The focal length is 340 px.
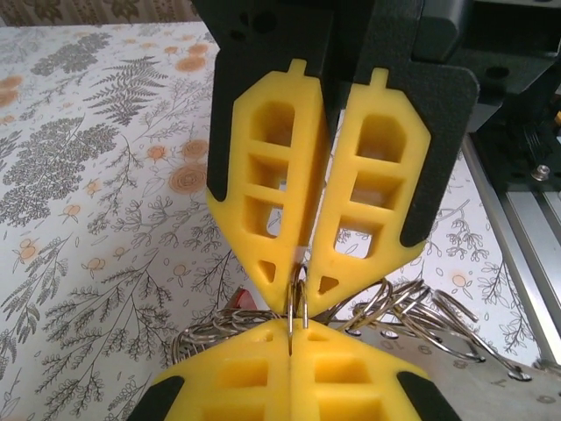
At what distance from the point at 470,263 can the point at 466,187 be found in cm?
7.8

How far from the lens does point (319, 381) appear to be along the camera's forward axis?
2.85 inches

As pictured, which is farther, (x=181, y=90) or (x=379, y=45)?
(x=181, y=90)

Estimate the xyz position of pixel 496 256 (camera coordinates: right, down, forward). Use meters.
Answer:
(0.158, 0.034, 0.250)

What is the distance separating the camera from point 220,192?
0.091 metres

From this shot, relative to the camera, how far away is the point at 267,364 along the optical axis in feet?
0.228

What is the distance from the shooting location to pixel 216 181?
9.1 centimetres

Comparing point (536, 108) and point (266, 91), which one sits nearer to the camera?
point (266, 91)

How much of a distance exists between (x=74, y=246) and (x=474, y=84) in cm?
29.8

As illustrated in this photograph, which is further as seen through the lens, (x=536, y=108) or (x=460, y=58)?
(x=536, y=108)

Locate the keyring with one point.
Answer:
(296, 309)

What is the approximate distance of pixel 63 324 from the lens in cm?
23.4

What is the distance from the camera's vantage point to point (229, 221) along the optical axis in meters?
0.092

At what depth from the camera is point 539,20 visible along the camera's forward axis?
8.6cm

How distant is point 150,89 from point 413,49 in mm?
416

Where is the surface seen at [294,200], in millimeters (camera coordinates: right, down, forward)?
(3, -3, 87)

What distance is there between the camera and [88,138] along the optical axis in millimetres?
364

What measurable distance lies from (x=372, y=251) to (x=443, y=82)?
0.042 m
